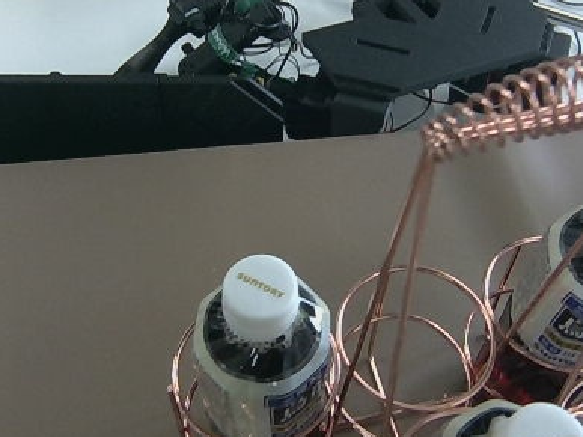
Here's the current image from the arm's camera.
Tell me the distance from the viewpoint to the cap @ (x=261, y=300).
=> Approximately 0.268 m
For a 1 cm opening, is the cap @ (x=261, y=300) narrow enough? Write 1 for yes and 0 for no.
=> 0
